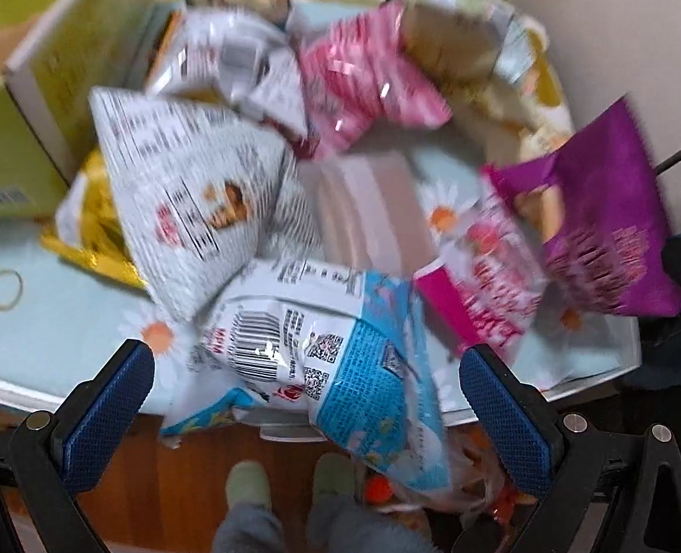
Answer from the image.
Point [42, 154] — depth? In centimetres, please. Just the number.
15.0
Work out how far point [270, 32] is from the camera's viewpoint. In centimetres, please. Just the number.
21.4
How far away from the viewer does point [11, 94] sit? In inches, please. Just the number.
4.1
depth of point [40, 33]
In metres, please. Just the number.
0.107
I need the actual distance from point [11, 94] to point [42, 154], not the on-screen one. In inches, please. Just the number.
2.0
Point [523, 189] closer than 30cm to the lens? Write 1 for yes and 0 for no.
1
